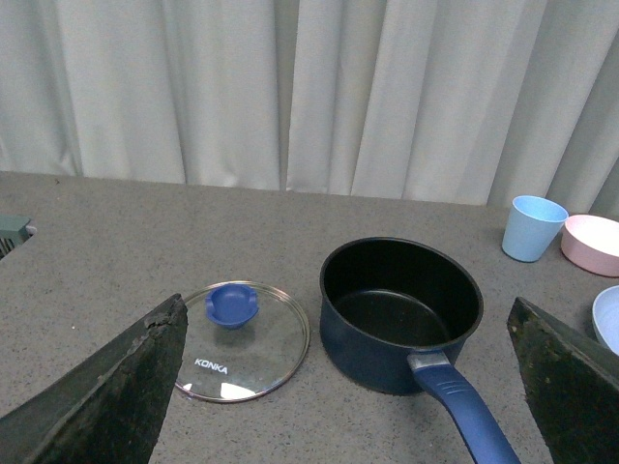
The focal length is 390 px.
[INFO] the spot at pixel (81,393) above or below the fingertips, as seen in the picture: Below
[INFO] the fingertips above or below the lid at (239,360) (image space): Above
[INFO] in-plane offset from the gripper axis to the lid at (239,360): Left by 8.4cm / down by 25.0cm
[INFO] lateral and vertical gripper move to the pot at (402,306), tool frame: Right by 10.9cm / down by 25.2cm
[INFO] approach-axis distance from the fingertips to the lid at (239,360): 21.1cm
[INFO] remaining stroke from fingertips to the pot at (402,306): 30.0cm
